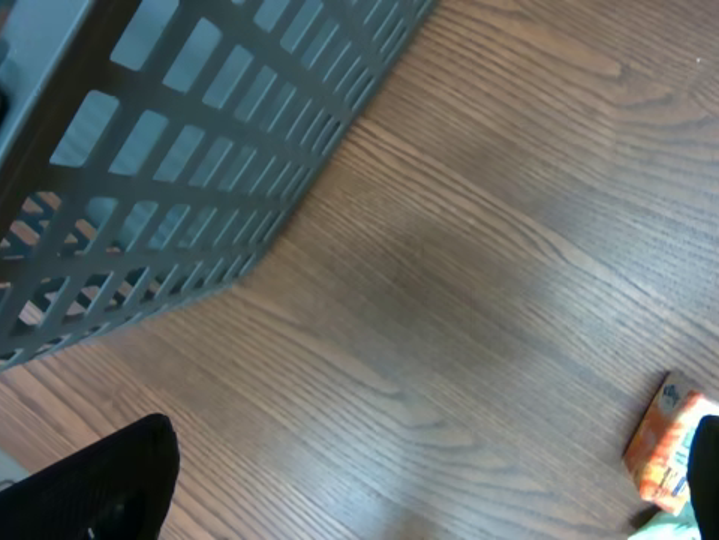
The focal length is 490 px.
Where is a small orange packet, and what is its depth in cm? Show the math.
Location: (658, 449)
Endpoints: (641, 498), (702, 395)
Size in the image = sqrt((702 - 641)^2 + (498 - 395)^2) = 120 px
True size: about 7.4 cm
Distance from the camera = focal length * true size / size in the image = 490 * 7.4 / 120 = 30.2 cm
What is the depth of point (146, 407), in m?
0.415
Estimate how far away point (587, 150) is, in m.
0.344
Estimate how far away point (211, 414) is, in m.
0.404
